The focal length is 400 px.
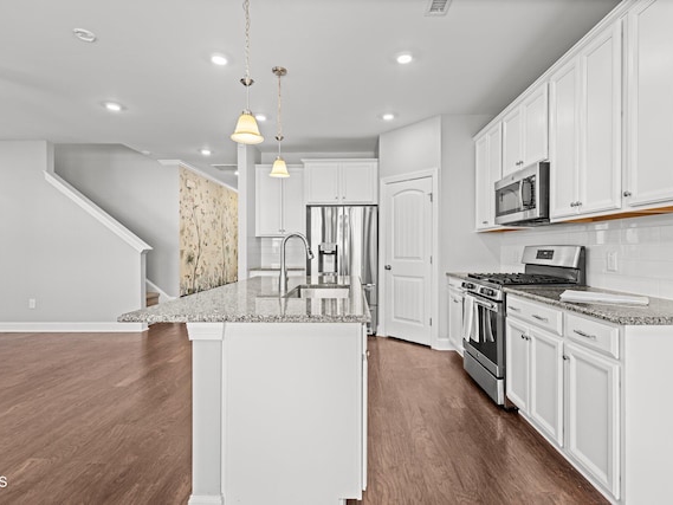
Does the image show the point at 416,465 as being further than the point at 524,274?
No

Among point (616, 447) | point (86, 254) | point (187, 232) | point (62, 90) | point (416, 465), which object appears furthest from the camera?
point (187, 232)

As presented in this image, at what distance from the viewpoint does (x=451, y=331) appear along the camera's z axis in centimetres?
425

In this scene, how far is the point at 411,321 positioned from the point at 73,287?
4.57m

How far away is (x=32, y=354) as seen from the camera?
439 centimetres

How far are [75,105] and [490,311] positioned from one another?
14.6ft

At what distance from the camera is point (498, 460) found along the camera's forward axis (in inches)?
83.4

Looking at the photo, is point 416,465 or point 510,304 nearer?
point 416,465

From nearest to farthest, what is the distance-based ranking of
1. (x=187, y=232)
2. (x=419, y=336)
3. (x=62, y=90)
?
(x=62, y=90) → (x=419, y=336) → (x=187, y=232)

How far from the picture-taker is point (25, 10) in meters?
2.49

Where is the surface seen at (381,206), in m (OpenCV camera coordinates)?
(0.58, -0.59, 5.05)

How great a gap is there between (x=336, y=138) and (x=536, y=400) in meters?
3.99

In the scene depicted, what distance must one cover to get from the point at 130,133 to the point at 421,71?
375cm

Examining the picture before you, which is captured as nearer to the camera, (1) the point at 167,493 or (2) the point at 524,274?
(1) the point at 167,493

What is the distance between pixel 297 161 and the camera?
6.19 m

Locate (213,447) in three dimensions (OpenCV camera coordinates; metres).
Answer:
(-0.52, 0.83, 1.71)

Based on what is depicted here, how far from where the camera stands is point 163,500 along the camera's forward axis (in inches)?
72.1

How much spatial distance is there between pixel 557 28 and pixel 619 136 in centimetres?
109

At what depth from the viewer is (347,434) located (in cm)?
167

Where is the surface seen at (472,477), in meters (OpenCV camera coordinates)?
(0.68, 1.12, 1.97)

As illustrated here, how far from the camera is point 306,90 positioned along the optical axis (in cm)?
368

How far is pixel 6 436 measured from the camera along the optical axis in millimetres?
2475

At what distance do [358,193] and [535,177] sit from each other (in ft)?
9.16
